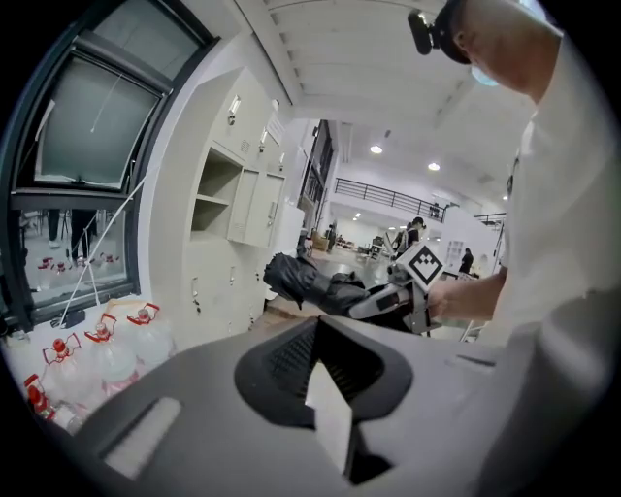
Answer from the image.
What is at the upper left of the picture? It is a window with a dark frame.
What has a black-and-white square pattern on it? A fiducial marker tag
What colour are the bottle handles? Red
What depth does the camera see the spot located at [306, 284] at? approximately 26 cm
